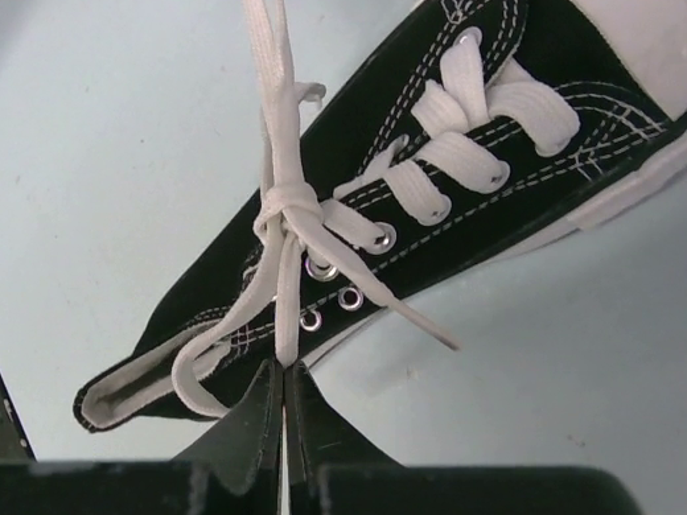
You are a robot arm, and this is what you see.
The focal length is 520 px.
Depth-wise, along the approach, the knot lies in front of the fingers by 0.021 meters.
Depth-wise, along the approach, the shoe at pixel 513,116 lies in front of the fingers by 0.033 meters.
Compared with the jaws, the shoe at pixel 513,116 is off to the right.
